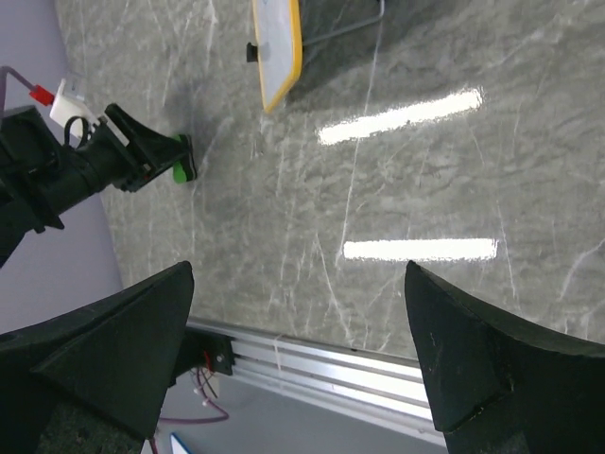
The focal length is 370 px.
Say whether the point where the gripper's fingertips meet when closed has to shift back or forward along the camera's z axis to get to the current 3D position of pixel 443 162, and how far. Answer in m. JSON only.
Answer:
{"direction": "forward", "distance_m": 0.196}

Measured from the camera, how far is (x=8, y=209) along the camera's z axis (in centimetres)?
37.6

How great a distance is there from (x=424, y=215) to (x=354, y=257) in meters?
0.101

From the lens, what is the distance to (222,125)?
1.708 ft

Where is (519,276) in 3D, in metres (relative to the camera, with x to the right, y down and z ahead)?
(0.185, 0.045, 0.326)

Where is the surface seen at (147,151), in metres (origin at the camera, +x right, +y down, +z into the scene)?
(-0.216, -0.097, 0.492)

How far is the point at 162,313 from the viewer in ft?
0.395

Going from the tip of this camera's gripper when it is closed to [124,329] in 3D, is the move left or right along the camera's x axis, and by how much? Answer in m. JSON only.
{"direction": "left", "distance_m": 0.043}

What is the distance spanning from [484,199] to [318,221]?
0.626 ft

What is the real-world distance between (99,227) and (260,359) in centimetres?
51.0

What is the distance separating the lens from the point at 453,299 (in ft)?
0.336

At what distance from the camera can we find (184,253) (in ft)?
2.132

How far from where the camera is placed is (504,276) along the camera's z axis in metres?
0.334

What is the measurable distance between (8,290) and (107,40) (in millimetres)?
510

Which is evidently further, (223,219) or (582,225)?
(223,219)

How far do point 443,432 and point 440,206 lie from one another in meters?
0.275

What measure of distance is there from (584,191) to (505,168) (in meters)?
0.059

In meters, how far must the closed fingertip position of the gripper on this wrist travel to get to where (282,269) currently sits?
0.362

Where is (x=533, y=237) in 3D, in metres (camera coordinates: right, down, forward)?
(0.189, 0.011, 0.312)

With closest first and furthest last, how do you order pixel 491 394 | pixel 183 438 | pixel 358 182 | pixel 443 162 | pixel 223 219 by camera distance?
pixel 491 394 < pixel 443 162 < pixel 358 182 < pixel 223 219 < pixel 183 438

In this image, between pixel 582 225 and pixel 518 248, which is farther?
pixel 518 248

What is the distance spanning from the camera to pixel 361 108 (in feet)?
1.262

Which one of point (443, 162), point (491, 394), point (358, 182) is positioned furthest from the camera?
point (358, 182)

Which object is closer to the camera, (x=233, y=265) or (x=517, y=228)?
(x=517, y=228)

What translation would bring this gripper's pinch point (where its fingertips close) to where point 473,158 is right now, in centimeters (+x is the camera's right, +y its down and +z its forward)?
(15.0, -7.8, 18.0)

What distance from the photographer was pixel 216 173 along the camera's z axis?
1.810 feet

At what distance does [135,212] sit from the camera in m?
0.728
